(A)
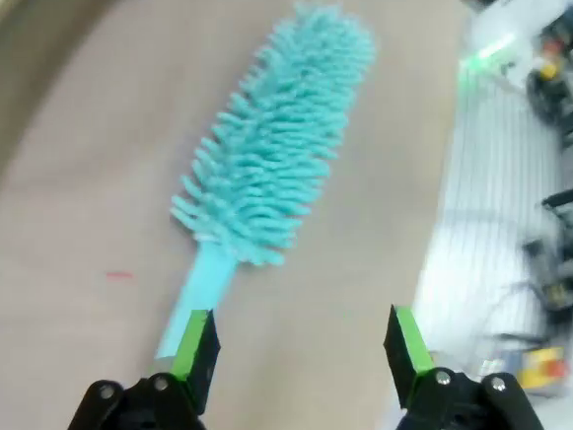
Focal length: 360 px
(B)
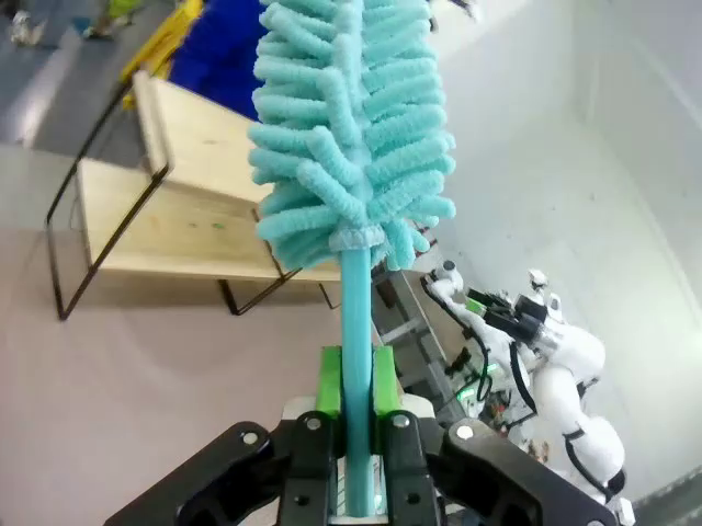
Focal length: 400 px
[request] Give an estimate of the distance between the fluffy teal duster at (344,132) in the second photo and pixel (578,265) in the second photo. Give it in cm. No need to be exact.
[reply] 369 centimetres
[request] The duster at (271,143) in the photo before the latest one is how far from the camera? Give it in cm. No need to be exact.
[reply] 34 centimetres
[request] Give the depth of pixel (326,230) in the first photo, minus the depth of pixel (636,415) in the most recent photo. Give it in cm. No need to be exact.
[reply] -245 centimetres
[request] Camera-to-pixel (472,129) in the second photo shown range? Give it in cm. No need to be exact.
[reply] 312 centimetres
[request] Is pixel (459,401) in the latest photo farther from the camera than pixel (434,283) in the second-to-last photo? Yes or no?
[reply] yes
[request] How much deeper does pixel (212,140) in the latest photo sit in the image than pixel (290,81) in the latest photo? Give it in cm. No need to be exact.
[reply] 38 centimetres
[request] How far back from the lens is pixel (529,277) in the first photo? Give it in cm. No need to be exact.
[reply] 62 centimetres
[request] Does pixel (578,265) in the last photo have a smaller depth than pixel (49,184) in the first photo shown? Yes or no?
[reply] no
